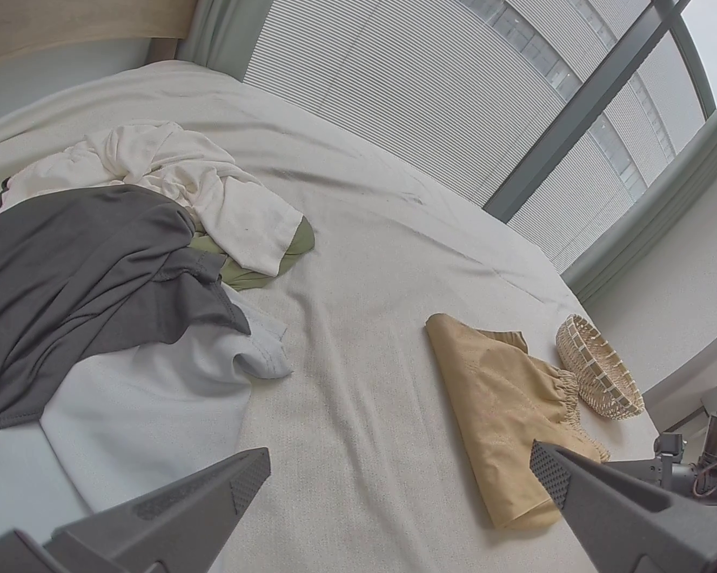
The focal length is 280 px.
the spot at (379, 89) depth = 104 cm.
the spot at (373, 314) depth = 34 cm.
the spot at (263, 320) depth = 25 cm.
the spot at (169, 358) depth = 17 cm.
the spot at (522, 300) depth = 63 cm.
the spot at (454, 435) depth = 26 cm.
